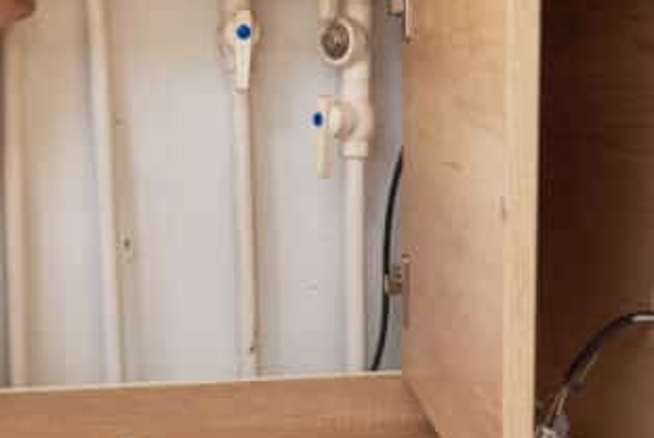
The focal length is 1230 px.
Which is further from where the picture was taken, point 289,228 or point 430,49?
point 289,228

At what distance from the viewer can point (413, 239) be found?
135 centimetres

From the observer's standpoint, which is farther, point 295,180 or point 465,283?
point 295,180

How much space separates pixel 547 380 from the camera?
1.41m

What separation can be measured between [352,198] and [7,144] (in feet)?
1.42

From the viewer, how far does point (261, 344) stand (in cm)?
162

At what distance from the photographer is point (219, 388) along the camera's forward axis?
1424 millimetres

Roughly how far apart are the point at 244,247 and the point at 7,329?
12.5 inches

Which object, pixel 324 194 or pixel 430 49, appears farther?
pixel 324 194

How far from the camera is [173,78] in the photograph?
1.54 meters

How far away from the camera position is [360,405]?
56.7 inches

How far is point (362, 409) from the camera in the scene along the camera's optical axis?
1438 mm

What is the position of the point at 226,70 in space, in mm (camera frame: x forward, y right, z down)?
(1549, -127, -187)

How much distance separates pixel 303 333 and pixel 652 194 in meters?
0.60

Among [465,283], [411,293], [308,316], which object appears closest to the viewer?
[465,283]

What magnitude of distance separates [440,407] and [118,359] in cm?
48

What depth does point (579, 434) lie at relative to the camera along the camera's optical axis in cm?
132

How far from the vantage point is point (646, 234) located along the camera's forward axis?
3.88 ft

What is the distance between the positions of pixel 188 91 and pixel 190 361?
35 centimetres

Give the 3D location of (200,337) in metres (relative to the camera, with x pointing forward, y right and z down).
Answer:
(1.60, -0.16, 0.15)

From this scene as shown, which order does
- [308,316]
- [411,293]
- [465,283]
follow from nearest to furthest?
[465,283]
[411,293]
[308,316]

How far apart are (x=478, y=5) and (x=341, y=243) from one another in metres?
0.66

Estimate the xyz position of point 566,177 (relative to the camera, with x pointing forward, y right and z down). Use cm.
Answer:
(136, 26, -4)
